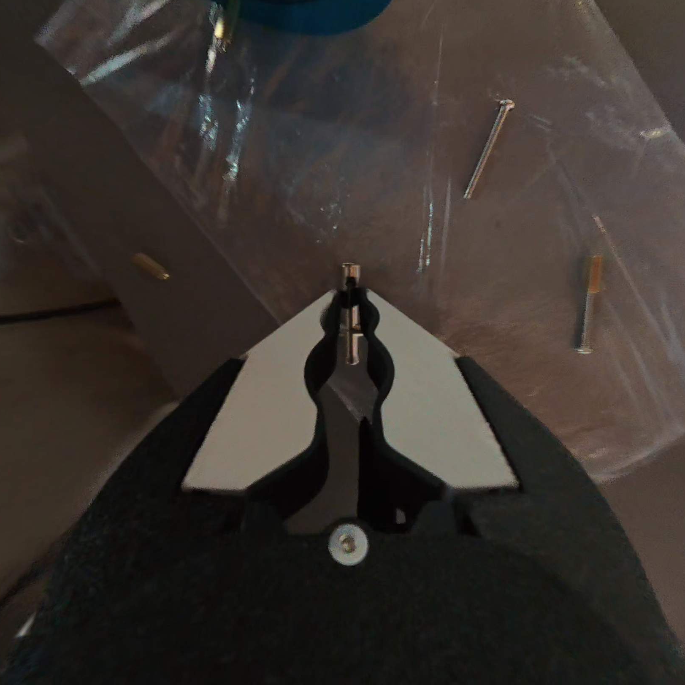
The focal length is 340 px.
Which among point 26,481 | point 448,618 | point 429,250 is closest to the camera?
point 448,618

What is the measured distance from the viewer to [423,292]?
6.01 inches

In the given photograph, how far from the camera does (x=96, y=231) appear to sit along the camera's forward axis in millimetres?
167

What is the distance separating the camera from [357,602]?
47mm

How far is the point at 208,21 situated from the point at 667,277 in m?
0.219

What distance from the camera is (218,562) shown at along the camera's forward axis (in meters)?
0.052

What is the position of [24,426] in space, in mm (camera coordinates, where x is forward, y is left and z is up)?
(182, 162, -42)

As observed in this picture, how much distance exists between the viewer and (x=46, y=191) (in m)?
0.205

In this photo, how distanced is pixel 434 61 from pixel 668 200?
10.9 cm

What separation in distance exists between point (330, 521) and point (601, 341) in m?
0.162

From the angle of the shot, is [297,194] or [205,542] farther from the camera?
[297,194]

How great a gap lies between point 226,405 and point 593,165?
16.3 cm

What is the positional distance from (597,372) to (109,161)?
0.244 metres

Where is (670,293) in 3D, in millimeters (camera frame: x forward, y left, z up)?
(138, -140, 21)

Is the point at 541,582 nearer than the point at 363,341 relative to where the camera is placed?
Yes

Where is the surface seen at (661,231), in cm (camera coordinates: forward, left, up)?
(13.3, -13.2, 4.6)

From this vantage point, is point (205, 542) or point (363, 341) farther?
point (363, 341)

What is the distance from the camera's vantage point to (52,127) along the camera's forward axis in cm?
15.7

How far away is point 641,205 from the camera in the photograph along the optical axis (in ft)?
0.431

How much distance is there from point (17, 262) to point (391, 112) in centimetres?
22.4

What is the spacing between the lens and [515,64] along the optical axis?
125 millimetres

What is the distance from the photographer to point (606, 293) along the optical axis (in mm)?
142

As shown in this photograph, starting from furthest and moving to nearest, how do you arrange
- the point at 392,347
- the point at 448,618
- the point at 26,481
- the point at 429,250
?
the point at 26,481 > the point at 429,250 > the point at 392,347 > the point at 448,618
